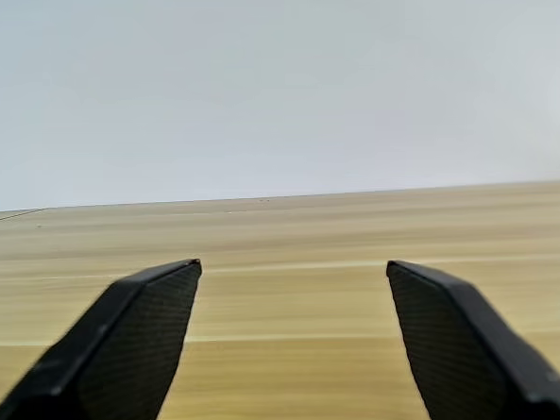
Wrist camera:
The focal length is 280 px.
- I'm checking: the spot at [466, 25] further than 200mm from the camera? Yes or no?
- yes
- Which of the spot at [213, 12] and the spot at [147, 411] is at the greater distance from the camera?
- the spot at [213, 12]
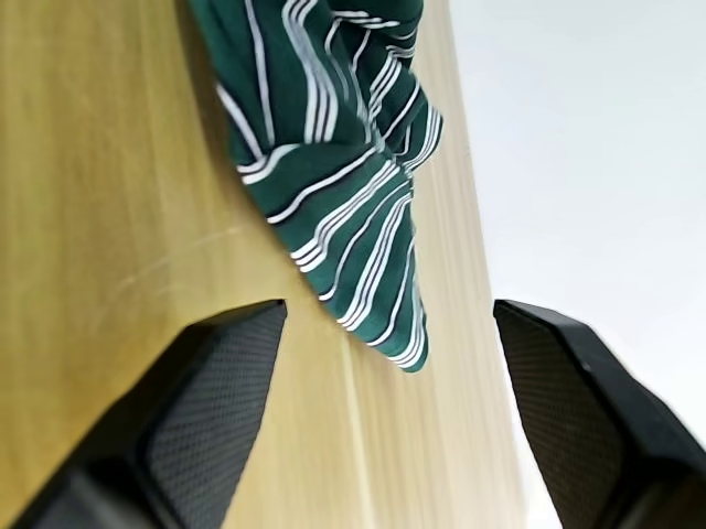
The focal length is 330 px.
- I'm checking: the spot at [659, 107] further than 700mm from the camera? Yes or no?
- no
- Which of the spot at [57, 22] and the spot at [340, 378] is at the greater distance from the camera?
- the spot at [340, 378]
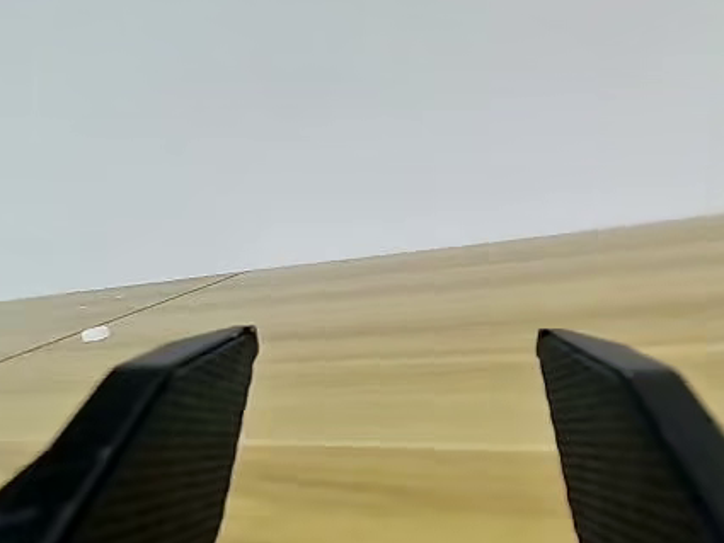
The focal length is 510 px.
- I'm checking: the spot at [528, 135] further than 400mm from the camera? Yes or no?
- yes
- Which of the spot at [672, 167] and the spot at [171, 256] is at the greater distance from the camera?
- the spot at [171, 256]
